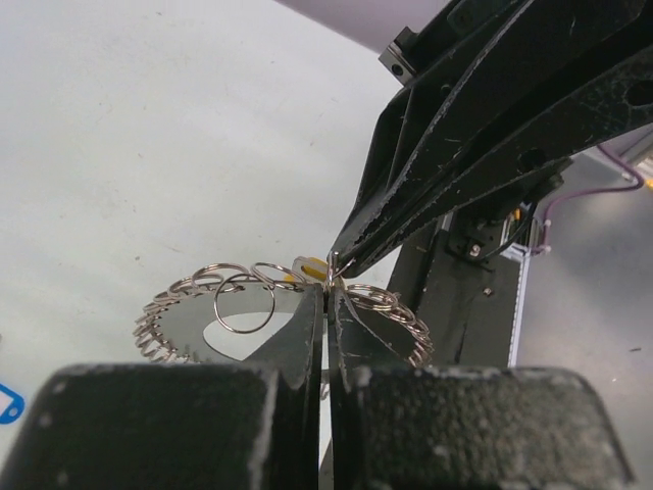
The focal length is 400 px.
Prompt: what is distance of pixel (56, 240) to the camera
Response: 0.386 metres

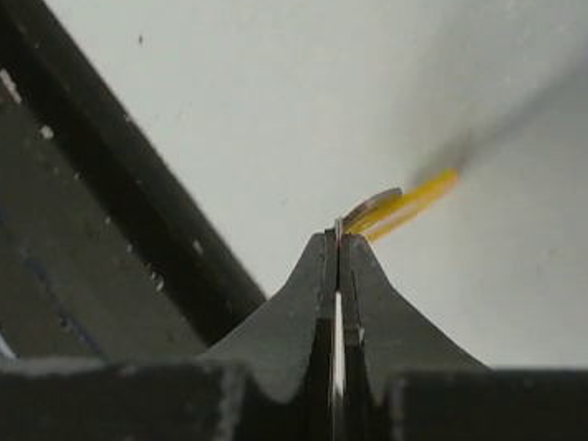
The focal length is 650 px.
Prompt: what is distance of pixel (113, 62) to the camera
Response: 0.239 metres

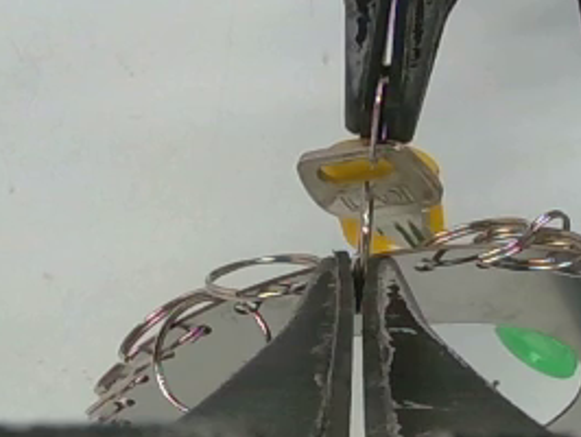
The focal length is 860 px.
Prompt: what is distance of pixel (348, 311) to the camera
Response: 0.120 metres

